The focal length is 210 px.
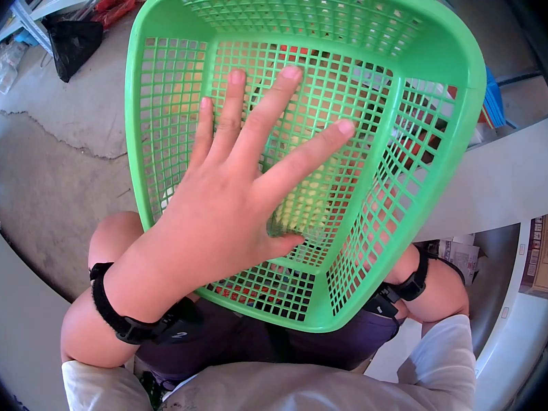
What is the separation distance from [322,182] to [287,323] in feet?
0.496

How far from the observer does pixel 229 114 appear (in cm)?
15.0

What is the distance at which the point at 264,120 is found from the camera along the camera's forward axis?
129 mm

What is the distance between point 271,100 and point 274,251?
122 mm

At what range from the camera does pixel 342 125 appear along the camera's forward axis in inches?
5.14

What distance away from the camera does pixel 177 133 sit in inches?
6.57

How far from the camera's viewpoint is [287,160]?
0.128 metres

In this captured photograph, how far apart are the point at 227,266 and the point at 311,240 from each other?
0.097 m

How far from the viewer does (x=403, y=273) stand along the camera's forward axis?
20.1 centimetres

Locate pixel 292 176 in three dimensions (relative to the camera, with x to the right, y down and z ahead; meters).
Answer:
(0.012, -0.018, 0.129)

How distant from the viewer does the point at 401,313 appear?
279mm

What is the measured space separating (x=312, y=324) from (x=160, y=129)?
0.234 meters

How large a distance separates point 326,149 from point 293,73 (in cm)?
6.1

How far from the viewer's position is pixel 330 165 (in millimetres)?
154

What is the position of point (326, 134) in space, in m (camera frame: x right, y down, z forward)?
(0.035, -0.046, 0.129)

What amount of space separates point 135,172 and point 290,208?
137 millimetres

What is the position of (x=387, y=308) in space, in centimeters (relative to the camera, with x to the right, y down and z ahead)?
(15.5, 14.1, 23.1)

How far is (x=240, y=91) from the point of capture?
147 millimetres
